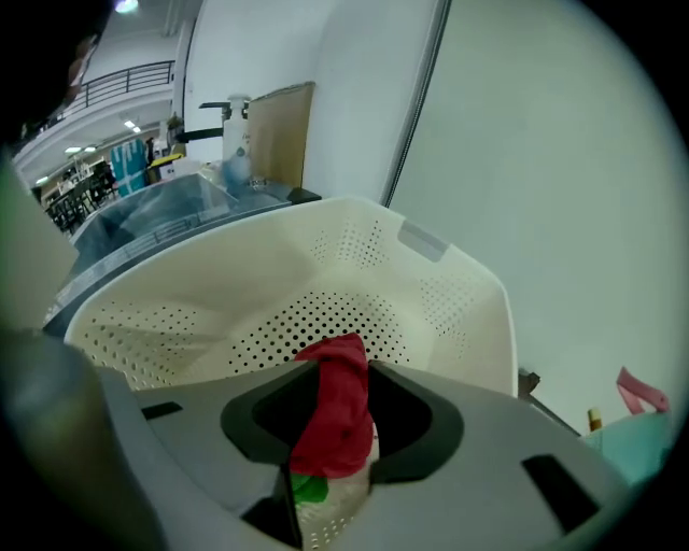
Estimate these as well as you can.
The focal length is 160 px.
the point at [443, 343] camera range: 0.22 m.
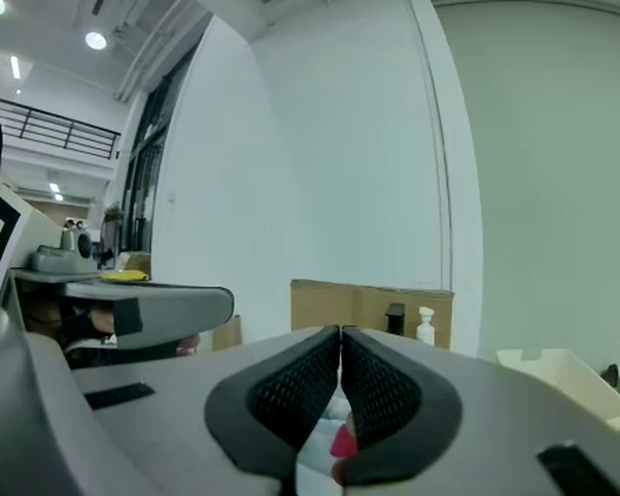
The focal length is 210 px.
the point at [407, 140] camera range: 0.63 m.
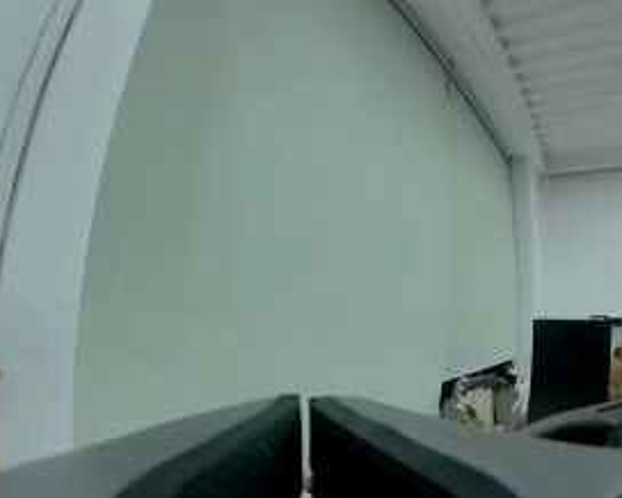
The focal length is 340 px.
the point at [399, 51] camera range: 1.54 m.
